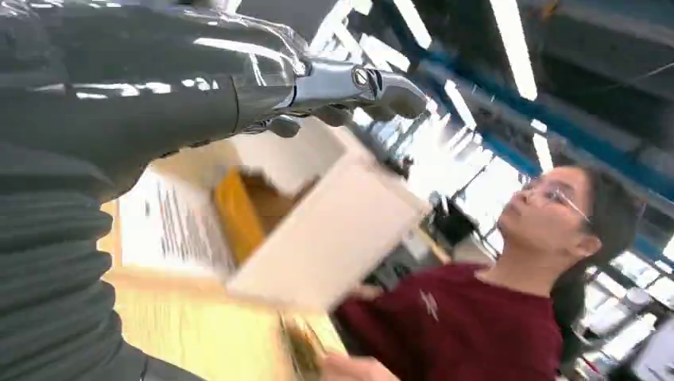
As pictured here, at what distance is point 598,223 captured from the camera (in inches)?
22.01

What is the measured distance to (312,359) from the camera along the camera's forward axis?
429 mm

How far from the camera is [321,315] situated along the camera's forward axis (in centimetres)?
54.3

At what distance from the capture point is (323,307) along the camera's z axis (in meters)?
0.532
